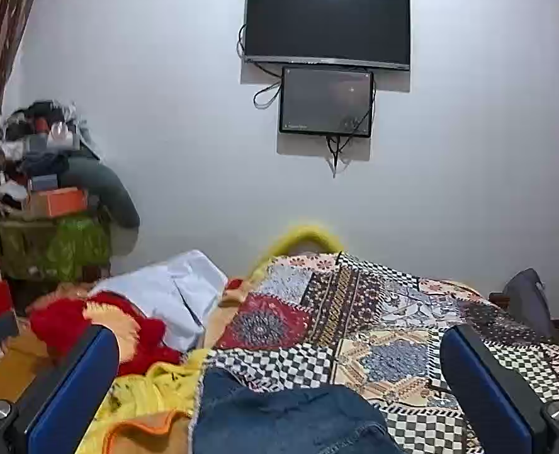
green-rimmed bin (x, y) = not in the image
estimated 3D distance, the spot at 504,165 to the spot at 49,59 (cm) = 250
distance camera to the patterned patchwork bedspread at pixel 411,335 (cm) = 71
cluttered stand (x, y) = 52,203
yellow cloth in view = true
